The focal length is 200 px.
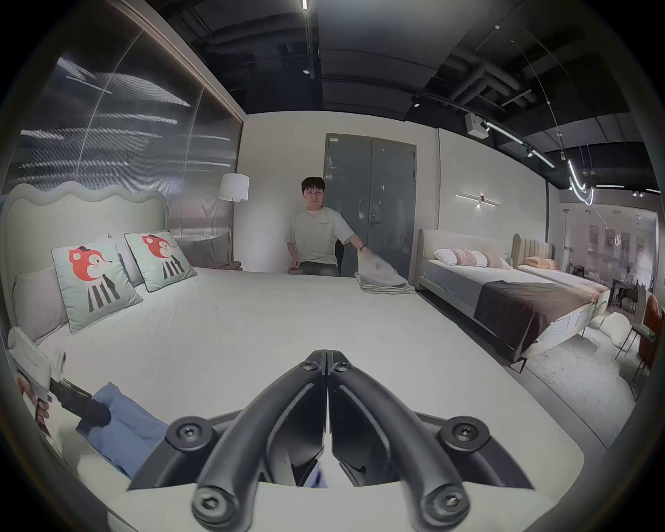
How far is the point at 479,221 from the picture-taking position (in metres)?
2.81

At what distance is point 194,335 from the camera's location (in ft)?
1.61

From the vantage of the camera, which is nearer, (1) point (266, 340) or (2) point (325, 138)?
(1) point (266, 340)

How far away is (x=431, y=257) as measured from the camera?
2.67 meters

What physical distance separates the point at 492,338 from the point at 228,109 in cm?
405.6

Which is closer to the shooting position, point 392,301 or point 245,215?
point 392,301

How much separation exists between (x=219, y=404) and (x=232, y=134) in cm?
324.9

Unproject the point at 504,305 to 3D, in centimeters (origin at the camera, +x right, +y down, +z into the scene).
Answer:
(132.9, 29.8, 111.9)

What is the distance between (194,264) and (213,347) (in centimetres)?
186.0

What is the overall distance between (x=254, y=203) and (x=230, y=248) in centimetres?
75.3

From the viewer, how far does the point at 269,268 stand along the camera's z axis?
2846 mm

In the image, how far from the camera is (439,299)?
2.24m

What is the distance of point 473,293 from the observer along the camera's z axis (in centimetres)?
156.1

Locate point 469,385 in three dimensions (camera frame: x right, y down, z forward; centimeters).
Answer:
(33.7, 29.2, 35.2)

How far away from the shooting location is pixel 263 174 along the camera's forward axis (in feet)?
8.58

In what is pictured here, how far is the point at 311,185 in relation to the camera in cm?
153.4

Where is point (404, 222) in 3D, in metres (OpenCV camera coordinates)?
(1.098, -0.686, 2.839)

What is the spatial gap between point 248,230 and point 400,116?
2968mm

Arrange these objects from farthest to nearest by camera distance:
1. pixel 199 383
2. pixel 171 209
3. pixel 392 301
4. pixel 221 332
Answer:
pixel 171 209
pixel 392 301
pixel 221 332
pixel 199 383

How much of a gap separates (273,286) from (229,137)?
2549 mm

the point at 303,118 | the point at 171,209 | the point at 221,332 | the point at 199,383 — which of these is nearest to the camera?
the point at 199,383

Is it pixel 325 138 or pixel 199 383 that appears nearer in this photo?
pixel 199 383

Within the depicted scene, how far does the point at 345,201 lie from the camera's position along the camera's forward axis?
9.042 ft
